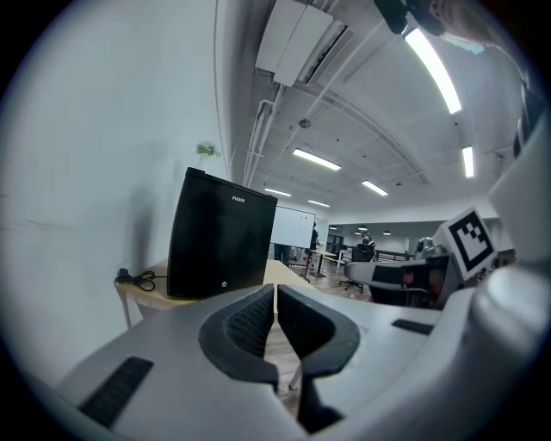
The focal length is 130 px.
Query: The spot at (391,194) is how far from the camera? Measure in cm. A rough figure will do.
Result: ~453 centimeters
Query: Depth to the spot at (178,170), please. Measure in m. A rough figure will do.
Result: ~0.72 meters
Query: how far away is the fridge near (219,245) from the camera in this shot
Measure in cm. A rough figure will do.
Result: ~47 centimeters
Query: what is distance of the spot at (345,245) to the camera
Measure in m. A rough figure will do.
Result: ~5.17 meters
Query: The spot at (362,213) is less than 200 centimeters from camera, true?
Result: No
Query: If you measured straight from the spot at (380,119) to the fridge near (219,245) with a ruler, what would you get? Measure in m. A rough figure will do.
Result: ~3.28 meters
